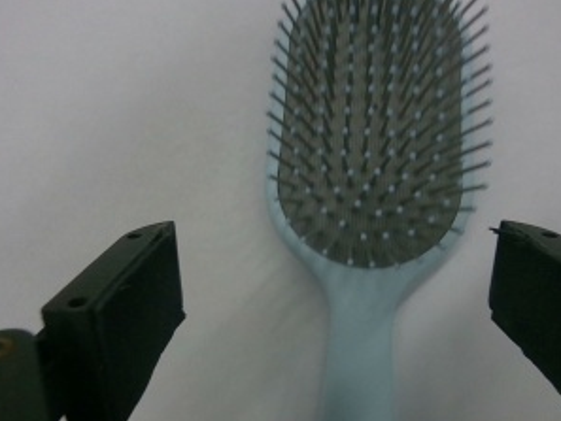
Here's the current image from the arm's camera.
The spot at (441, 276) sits 148 millimeters from the camera.
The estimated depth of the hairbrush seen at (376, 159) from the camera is 133 millimeters.
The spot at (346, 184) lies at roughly 134 millimeters from the camera.
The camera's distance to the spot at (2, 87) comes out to 183 millimeters.
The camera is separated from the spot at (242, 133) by 166 millimeters.
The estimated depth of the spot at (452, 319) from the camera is 145 millimeters.
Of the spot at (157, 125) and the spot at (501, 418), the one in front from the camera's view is the spot at (501, 418).
